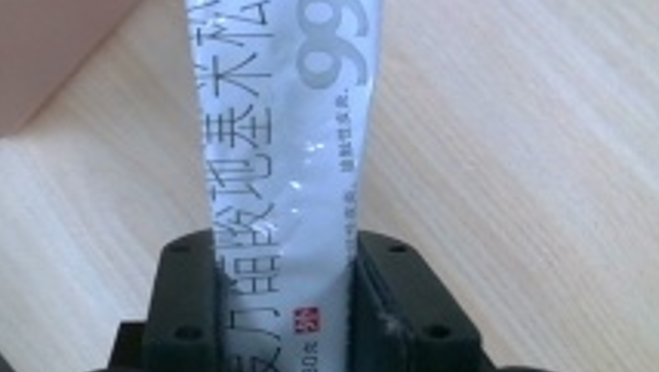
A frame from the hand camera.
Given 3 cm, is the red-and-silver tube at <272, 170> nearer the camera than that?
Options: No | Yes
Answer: No
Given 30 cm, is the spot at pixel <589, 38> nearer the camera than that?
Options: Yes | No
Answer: Yes
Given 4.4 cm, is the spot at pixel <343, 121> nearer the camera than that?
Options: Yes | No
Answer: No
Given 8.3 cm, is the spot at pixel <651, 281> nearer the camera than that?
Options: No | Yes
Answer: No
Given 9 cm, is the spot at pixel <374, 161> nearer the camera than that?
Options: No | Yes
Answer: No
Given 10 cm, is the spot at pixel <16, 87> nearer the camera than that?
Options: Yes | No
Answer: No
